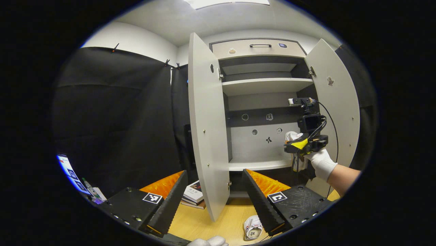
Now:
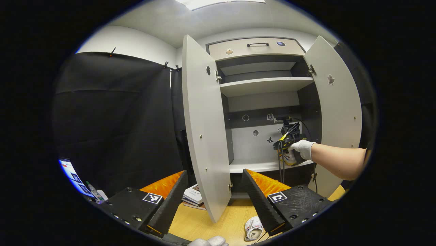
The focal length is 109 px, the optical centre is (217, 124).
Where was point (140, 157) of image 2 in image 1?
[138, 154]
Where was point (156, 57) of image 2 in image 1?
[157, 55]
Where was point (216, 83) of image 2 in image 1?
[219, 81]
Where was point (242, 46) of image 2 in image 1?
[245, 46]
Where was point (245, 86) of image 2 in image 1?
[246, 86]
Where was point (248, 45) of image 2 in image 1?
[250, 45]
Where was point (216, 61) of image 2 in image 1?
[219, 60]
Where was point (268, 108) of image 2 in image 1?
[267, 108]
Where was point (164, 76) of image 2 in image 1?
[165, 73]
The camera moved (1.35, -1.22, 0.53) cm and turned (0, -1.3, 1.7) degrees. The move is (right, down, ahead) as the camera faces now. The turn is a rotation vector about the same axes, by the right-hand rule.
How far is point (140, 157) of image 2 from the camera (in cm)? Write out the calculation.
Same point in image 1: (138, 154)
Lens distortion: too large to triangulate
Depth ≈ 66.1 cm
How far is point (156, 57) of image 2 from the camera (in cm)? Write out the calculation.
Same point in image 1: (157, 55)
Lens distortion: too large to triangulate
Depth ≈ 123.5 cm
